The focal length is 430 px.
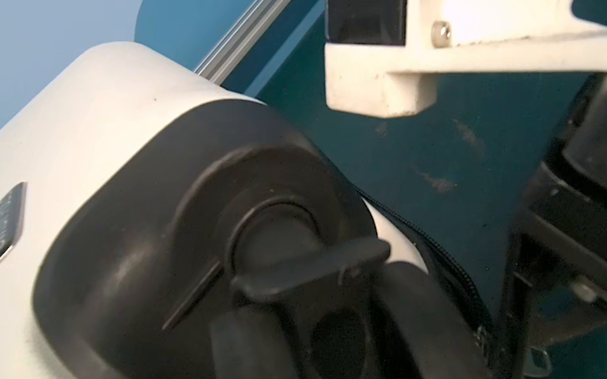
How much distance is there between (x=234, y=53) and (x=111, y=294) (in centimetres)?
50.1

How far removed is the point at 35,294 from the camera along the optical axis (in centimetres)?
10.7

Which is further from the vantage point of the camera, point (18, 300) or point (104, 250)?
point (18, 300)

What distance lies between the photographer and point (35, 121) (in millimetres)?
227

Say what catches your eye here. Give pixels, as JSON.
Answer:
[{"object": "wheel", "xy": [436, 369]}]

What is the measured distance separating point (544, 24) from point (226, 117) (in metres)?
0.081

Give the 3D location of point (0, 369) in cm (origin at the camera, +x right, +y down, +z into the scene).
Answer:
(-7.2, 3.9, 11.7)

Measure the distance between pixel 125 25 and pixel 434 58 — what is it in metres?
0.520

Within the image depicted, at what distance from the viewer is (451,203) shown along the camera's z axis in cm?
30.1

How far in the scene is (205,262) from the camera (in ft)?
0.335

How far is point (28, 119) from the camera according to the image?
0.788ft

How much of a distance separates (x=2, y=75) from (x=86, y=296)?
1.600ft

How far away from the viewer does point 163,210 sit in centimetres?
10.0

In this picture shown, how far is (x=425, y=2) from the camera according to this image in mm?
96

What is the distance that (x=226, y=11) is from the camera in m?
0.584

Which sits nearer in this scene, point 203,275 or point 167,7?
point 203,275

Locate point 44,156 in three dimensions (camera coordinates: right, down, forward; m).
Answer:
(-0.103, -0.014, 0.186)

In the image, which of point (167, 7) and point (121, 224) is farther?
point (167, 7)
